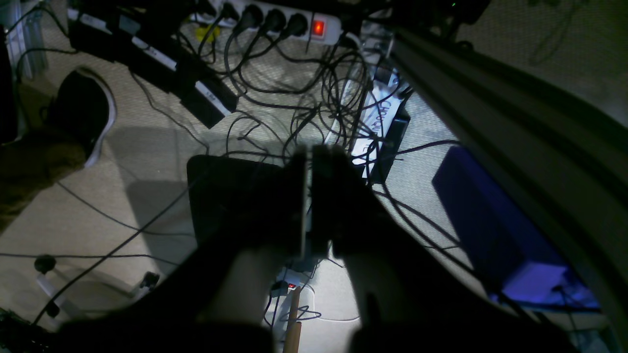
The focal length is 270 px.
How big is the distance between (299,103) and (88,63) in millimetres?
533

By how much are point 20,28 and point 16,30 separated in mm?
14

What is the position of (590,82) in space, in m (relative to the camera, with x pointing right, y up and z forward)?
(0.655, 0.234, 0.631)

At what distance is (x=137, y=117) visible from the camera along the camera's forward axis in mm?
712

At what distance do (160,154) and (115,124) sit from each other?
5.24 inches

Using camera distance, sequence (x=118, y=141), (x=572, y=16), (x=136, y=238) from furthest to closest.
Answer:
(x=136, y=238), (x=118, y=141), (x=572, y=16)

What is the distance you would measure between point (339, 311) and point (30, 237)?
1241mm

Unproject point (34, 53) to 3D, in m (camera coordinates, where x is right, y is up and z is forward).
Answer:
(-0.709, 0.313, 0.647)

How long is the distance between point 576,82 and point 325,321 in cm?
116.8

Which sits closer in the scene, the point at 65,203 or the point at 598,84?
the point at 598,84

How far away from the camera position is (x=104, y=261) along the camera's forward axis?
3.389 ft

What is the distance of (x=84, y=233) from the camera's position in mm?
959

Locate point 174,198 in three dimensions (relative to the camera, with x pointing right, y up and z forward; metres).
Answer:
(-0.460, -0.061, 0.848)

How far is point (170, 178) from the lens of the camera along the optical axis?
0.810 m

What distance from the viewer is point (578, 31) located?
1.918ft

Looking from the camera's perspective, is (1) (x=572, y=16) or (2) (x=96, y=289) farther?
(2) (x=96, y=289)

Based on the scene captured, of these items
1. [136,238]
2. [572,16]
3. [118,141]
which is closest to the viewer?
[572,16]

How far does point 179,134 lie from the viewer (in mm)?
728

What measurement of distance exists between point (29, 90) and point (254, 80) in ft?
2.004

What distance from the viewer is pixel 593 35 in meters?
0.585

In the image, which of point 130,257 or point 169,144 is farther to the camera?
point 130,257

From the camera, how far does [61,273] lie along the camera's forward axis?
3.469 ft

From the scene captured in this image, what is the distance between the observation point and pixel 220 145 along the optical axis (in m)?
0.746
